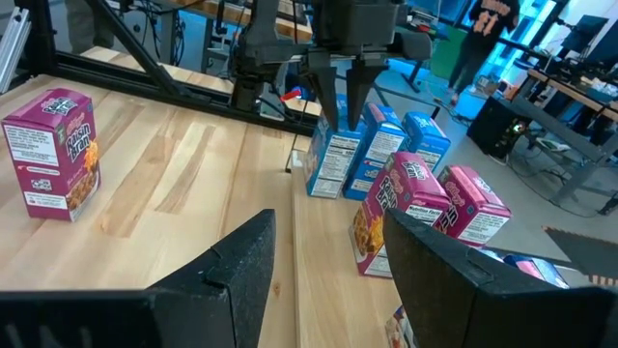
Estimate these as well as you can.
distance, fingertips to the blue box at (333, 164): 30.3 centimetres
